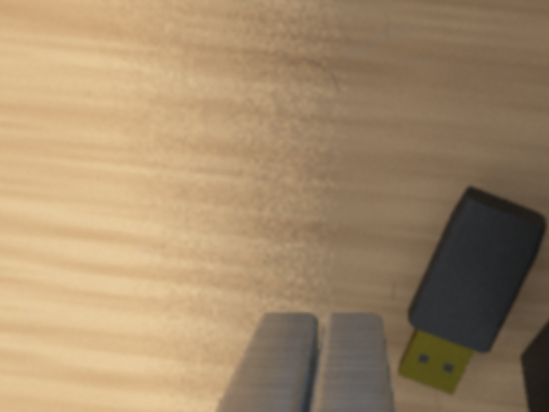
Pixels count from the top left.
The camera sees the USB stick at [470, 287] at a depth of seven inches.
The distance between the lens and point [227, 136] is seven inches.
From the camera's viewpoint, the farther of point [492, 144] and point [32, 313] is point [32, 313].
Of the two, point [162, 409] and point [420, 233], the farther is point [162, 409].
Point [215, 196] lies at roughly seven inches from the camera.
